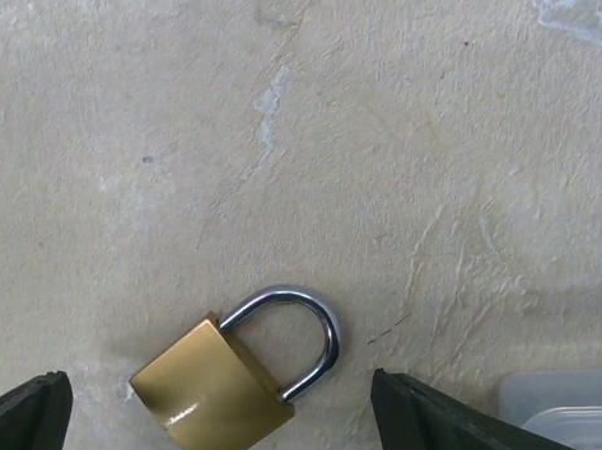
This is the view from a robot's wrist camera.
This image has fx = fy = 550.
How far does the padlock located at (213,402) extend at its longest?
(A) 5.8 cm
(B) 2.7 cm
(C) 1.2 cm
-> A
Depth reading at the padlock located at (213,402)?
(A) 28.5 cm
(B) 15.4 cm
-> B
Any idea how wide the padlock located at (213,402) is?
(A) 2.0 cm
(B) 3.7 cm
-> B
